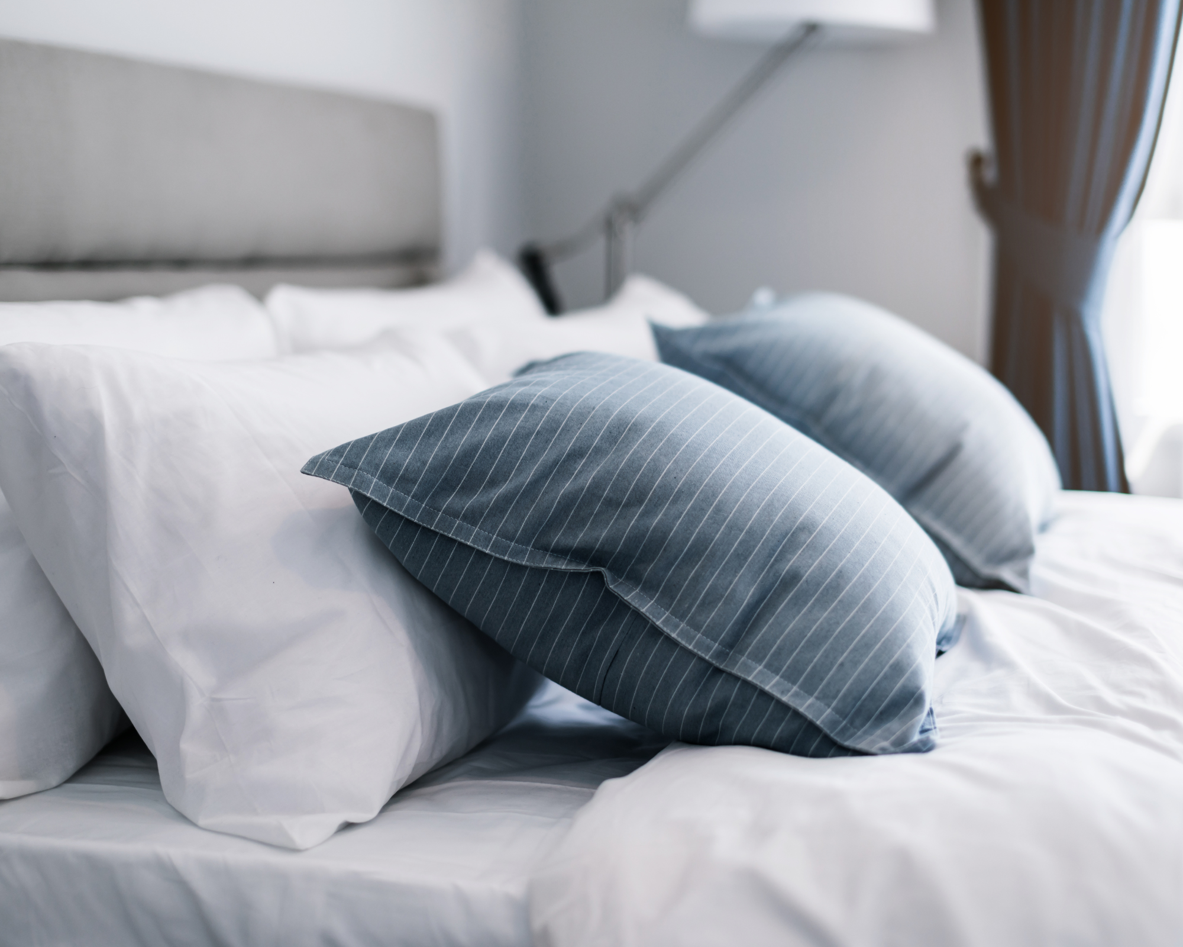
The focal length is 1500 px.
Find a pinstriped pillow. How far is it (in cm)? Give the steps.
Location: (668, 556)
Opposite edges: (313, 457), (928, 660)
Apparent size = √((928 - 313)² + (660 - 457)²) = 648 px
Real size ≈ 49.8 cm
Depth = focal length · real size / apparent size = 1500 · 49.8 / 648 = 115.3 cm
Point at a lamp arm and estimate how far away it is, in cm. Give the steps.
Location: (654, 183)
Opposite edges: (538, 292), (817, 25)
Apparent size = √((817 - 538)² + (292 - 25)²) = 386 px
Real size ≈ 57.0 cm
Depth = focal length · real size / apparent size = 1500 · 57.0 / 386 = 221.5 cm
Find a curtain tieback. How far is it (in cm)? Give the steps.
Location: (1041, 245)
Opposite edges: (969, 166), (1099, 299)
Apparent size = √((1099 - 969)² + (299 - 166)²) = 186 px
Real size ≈ 26.6 cm
Depth = focal length · real size / apparent size = 1500 · 26.6 / 186 = 214.5 cm
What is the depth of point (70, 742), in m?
1.19
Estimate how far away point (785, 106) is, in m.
2.32
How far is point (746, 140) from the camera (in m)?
2.35
